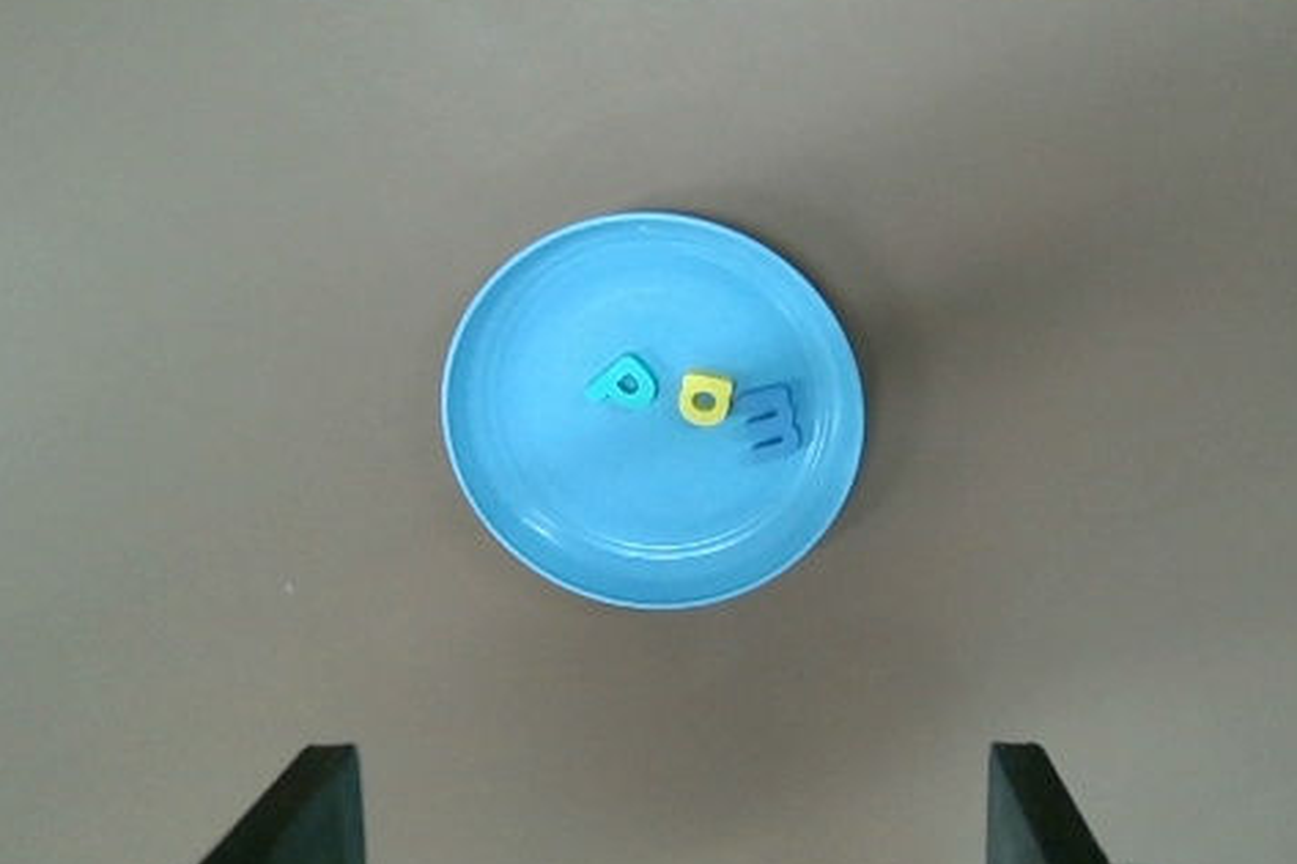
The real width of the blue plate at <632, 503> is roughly 0.197 metres.
